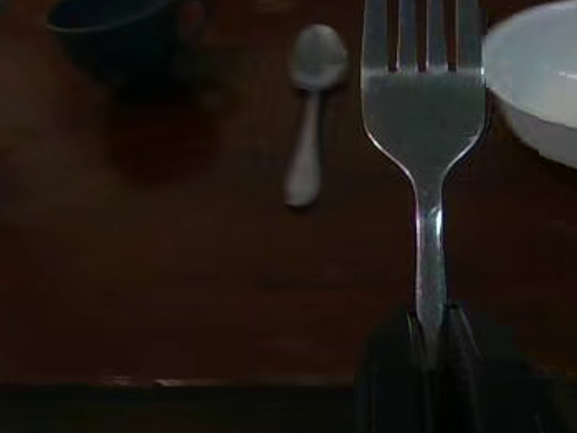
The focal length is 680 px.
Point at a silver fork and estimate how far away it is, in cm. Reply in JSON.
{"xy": [425, 114], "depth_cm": 13.1}
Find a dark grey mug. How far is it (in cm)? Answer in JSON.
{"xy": [116, 27], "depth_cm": 43.1}
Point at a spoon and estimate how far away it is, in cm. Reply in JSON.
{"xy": [318, 55], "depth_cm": 45.7}
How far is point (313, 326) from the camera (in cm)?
29.5
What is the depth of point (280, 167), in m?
0.39
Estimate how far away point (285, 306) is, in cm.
30.6
